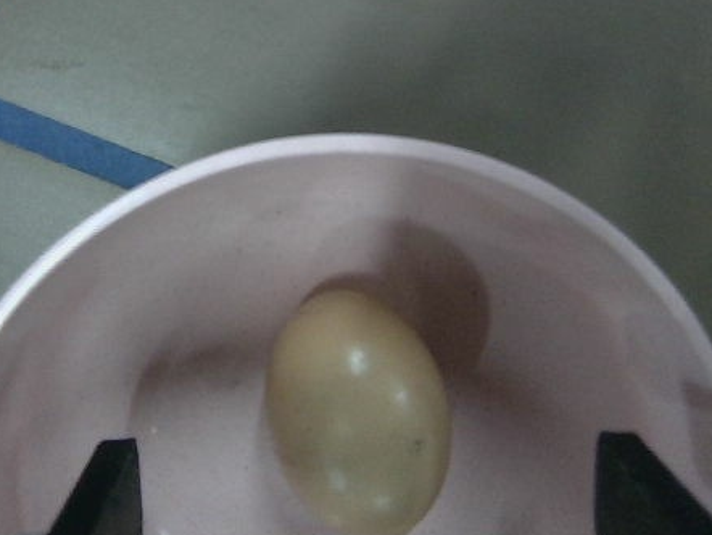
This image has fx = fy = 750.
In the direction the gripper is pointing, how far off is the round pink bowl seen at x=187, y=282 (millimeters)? 23 mm
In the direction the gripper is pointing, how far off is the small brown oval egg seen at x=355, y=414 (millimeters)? 6 mm
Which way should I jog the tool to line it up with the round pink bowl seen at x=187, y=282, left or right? Left
